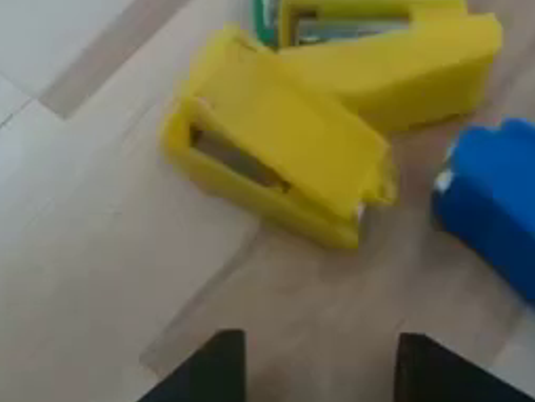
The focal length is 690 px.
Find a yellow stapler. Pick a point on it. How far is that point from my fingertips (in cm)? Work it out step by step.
Where the fingertips would meet: pixel (325, 360), depth ~ 10.9 cm
Yellow stapler: pixel (272, 146), depth ~ 10.9 cm
Ahead = object depth - fingertip depth = 10.9 - 10.9 = 0.0 cm
Right of the fingertips ~ -0.8 cm
Down from the fingertips ~ -3.4 cm
Distance = sqrt(ahead**2 + right**2 + down**2) = sqrt(0.0**2 + (-0.8)**2 + (-3.4)**2) = 3.5 cm
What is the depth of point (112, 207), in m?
0.127
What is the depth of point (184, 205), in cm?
12.7
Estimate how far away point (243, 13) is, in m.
0.144
